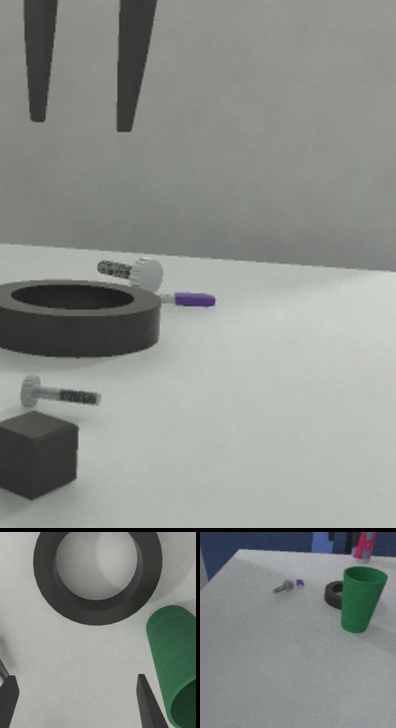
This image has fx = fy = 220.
Q: Give me the range from the camera to the cup at [185, 662].
A: 6.2 in
Q: Tell me how far into the scene point [57, 542] sits, measured from the camera.
A: 6.9 in
Q: I'm trying to tell which is farther from the camera, point [136, 615] or point [24, 548].
A: Point [136, 615]
Q: Give me the direct distance from point [57, 542] to the cup at [185, 662].
A: 5.2 in
Q: quick q: point [121, 641] under 14 in from the cam?
A: Yes
Q: What's the camera depth reading for point [56, 658]?
A: 10.5 in
Q: Depth to point [109, 575], please.
A: 8.5 in
